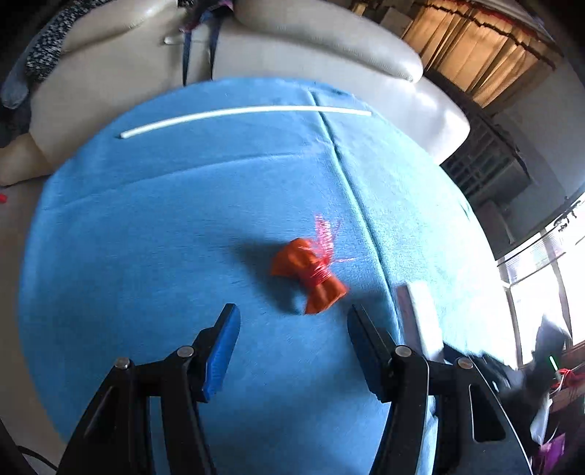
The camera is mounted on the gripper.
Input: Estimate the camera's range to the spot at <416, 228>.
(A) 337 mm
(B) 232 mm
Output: A
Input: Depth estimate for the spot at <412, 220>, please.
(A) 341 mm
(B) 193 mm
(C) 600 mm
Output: A
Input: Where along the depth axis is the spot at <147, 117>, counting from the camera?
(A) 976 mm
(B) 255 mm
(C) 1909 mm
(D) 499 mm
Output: B
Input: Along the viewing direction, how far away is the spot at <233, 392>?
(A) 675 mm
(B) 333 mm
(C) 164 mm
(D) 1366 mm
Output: C
